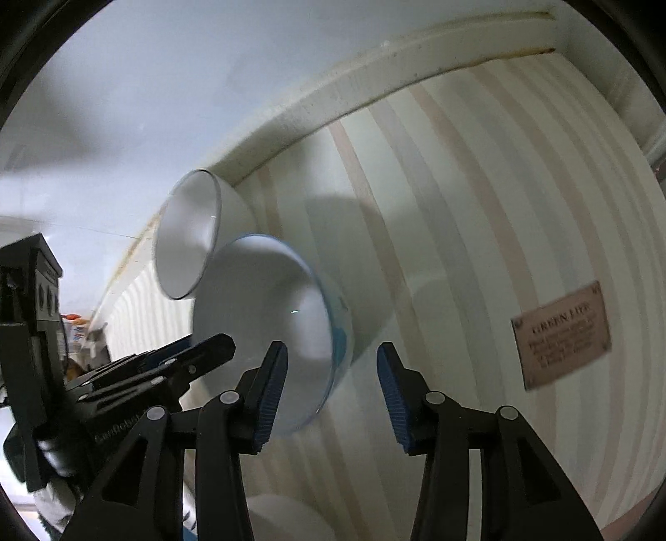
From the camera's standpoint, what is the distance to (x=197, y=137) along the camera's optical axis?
0.175 metres

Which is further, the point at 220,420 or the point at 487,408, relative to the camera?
the point at 487,408

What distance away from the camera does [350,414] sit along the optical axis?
0.167 m

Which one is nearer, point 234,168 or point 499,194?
point 499,194

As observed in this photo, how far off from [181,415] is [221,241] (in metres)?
0.125

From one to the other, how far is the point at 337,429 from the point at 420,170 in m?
0.197

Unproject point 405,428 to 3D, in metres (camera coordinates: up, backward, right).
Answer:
(-0.046, -0.069, 0.023)

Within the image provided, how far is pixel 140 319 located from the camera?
343 mm

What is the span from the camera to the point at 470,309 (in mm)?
138

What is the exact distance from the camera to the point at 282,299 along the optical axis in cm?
18.7

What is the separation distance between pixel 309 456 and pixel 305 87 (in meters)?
0.299

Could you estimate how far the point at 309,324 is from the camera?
18.5cm

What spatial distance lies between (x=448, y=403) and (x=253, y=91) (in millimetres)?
225

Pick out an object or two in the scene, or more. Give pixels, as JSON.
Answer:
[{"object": "label", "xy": [561, 339]}]

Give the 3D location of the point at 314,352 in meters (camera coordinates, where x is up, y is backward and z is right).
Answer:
(-0.051, -0.181, -0.012)

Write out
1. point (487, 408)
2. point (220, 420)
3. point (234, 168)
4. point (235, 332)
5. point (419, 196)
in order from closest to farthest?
point (220, 420) < point (487, 408) < point (419, 196) < point (235, 332) < point (234, 168)

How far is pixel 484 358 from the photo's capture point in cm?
13.0

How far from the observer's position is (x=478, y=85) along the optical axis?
13.3cm
